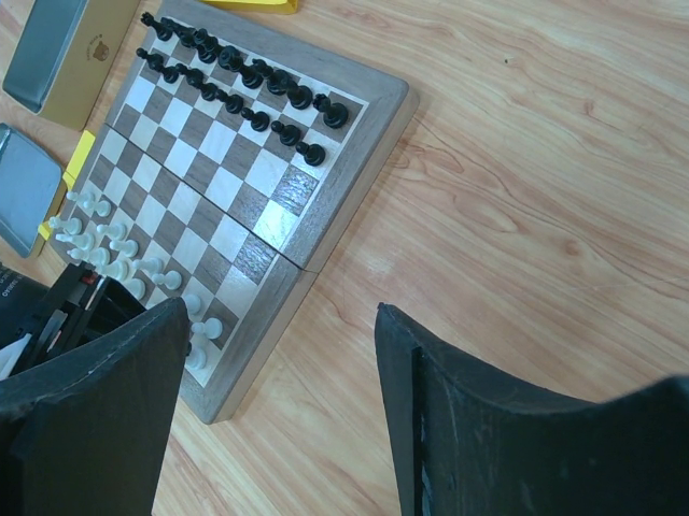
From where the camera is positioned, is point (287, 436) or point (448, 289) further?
point (287, 436)

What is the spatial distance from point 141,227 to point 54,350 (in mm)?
194

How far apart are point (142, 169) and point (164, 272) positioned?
104mm

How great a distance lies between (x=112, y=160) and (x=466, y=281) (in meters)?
0.349

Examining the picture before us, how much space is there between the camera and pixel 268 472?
34.1 centimetres

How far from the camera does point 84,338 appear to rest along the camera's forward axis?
0.825 feet

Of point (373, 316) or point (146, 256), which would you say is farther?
point (146, 256)

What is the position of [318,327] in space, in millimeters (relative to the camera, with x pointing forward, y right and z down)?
(339, -20, 51)

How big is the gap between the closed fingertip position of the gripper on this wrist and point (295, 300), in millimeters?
191

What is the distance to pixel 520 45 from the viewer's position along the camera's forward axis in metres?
0.304

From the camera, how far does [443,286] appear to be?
30.5 cm

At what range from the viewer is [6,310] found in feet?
0.774

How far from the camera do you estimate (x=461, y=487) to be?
0.073 m

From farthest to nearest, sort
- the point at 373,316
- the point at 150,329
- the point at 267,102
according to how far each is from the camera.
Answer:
the point at 267,102, the point at 373,316, the point at 150,329

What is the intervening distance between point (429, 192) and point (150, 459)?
251 millimetres

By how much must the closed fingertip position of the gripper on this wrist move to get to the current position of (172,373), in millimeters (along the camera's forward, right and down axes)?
(-20, -28, 16)

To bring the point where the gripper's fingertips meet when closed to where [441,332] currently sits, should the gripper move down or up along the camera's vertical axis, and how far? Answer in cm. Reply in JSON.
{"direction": "down", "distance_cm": 3.0}

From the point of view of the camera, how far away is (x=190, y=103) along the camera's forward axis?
1.291 feet

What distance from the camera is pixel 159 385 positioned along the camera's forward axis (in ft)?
0.380

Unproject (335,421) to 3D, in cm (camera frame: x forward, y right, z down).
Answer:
(32.4, -0.7, 11.5)

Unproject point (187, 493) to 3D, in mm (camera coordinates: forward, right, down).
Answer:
(371, -130, 196)

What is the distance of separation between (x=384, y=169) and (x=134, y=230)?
0.770 feet

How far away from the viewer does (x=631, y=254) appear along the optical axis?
0.265 meters

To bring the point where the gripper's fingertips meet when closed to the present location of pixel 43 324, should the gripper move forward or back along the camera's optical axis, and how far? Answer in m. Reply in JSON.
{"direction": "forward", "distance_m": 0.075}

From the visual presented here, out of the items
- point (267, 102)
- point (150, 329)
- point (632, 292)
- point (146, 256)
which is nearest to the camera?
point (150, 329)

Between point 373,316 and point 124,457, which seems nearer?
point 124,457
